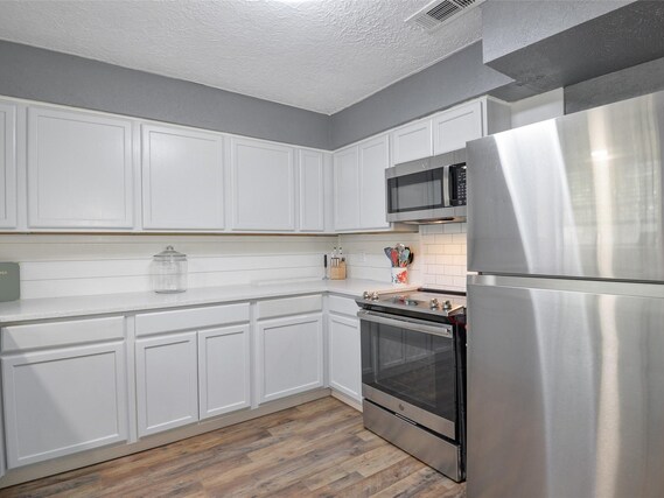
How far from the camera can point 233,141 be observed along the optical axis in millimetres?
3004

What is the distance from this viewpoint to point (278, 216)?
3228mm

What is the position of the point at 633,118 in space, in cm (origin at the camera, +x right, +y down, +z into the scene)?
(97, -42, 123)

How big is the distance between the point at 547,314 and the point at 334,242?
8.64 feet

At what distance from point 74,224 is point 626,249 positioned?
2831mm

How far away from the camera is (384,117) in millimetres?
2962

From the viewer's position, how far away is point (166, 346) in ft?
7.82

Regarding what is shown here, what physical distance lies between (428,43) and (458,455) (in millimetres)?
2343

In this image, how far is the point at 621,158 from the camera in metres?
1.25

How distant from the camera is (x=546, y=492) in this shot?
1423mm

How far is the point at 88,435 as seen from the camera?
2.16m

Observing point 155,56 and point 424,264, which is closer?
point 155,56

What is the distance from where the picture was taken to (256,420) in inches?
109

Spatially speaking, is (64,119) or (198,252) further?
(198,252)

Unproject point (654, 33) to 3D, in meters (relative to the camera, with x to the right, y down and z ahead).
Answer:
(1.27, -0.85, 1.50)

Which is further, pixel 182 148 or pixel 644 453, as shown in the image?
pixel 182 148

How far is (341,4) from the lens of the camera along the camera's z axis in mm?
1919

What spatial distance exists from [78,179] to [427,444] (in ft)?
8.68

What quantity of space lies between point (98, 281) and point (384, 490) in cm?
230

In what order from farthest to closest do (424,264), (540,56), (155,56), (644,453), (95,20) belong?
(424,264) > (155,56) > (95,20) > (540,56) > (644,453)

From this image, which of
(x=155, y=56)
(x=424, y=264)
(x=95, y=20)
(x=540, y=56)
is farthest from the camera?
(x=424, y=264)

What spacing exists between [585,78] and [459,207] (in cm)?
89

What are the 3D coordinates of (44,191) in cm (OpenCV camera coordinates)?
(-174, -35, 233)
